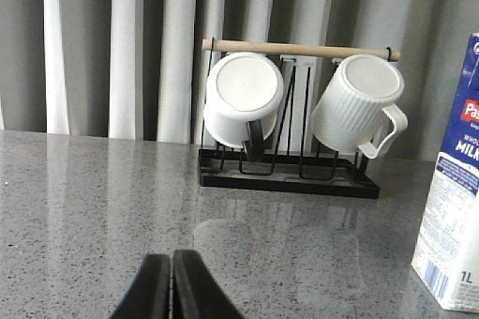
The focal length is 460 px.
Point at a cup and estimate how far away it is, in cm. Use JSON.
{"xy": [365, 85], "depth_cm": 51.7}
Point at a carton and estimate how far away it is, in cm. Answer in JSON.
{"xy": [446, 251], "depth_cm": 35.7}
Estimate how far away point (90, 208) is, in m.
0.493
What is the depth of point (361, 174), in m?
0.608
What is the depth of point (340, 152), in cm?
58.2
